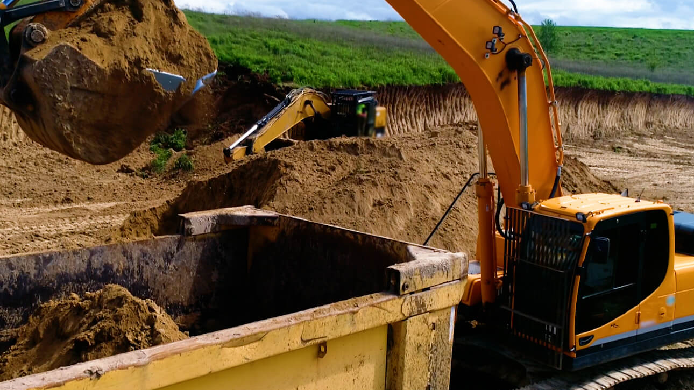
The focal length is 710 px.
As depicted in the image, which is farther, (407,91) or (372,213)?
(407,91)

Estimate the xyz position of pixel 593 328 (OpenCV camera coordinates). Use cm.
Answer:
(165, 89, 496)

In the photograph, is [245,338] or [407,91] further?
[407,91]

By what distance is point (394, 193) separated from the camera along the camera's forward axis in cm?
933

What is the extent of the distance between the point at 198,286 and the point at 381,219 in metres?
4.41

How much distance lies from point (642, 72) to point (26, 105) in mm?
38885

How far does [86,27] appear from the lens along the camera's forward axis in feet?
12.3

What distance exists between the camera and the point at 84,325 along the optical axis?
3.52 meters

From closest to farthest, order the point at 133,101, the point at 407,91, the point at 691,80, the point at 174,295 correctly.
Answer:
the point at 133,101, the point at 174,295, the point at 407,91, the point at 691,80

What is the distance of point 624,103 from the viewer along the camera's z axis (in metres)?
27.3

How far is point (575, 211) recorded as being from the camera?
4853 millimetres

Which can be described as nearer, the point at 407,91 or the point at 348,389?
the point at 348,389

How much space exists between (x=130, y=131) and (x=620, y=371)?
12.5 ft

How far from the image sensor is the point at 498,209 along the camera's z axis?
18.2 feet

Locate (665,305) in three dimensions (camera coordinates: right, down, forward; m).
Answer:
(2.25, 0.78, 5.28)

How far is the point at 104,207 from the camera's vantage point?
11213 mm

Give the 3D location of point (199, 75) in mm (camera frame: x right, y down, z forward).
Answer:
(-888, -721, 4183)

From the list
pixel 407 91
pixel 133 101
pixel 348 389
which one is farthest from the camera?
pixel 407 91

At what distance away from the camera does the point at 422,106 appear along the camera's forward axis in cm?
2029

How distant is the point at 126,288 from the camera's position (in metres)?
4.42

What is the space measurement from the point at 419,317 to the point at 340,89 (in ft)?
47.5

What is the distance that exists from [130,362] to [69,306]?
158 centimetres

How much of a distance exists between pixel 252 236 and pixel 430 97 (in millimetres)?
16116
